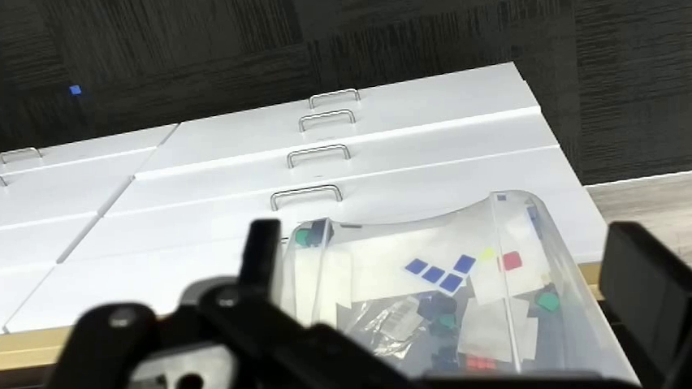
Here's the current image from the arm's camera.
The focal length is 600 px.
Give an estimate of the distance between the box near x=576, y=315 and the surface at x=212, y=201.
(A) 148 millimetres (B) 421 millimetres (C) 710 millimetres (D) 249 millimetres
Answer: C
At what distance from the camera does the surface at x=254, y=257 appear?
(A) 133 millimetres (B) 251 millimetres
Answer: A
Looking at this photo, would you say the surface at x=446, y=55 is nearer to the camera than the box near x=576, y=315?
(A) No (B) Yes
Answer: A
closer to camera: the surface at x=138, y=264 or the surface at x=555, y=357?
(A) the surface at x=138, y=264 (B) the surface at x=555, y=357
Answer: B
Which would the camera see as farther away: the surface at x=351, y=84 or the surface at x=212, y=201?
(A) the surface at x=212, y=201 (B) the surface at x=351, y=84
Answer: B
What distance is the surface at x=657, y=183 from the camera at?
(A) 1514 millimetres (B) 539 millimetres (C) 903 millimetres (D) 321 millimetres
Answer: A
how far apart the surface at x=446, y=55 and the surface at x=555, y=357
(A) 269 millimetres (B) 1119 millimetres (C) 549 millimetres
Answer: B
